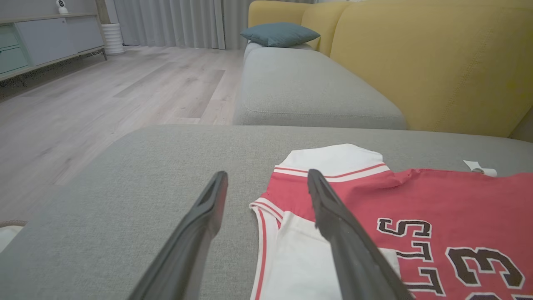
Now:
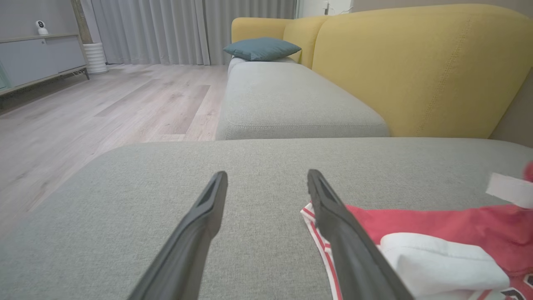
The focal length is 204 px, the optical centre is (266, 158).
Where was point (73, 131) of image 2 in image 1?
[93, 111]
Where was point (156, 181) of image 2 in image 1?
[182, 160]
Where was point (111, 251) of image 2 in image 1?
[147, 219]
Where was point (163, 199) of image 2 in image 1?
[190, 176]
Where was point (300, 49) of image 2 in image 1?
[318, 36]
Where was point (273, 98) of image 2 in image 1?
[290, 85]
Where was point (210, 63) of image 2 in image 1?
[225, 47]
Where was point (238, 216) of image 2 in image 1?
[260, 195]
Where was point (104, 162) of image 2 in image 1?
[133, 140]
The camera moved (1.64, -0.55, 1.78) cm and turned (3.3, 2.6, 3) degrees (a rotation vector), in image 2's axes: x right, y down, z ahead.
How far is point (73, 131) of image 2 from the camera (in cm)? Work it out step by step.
In image 1: (93, 111)
Lens distortion: too large to triangulate
Estimated depth ≈ 122.2 cm
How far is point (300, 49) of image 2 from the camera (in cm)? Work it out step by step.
In image 1: (318, 36)
Lens distortion: small
With the camera's turn undone = (318, 36) rotated by (-3.3, -2.6, -3) degrees = (301, 50)
Disparity in x = 301 − 300 = 1 px, too small to triangulate
Estimated depth ≈ 165.9 cm
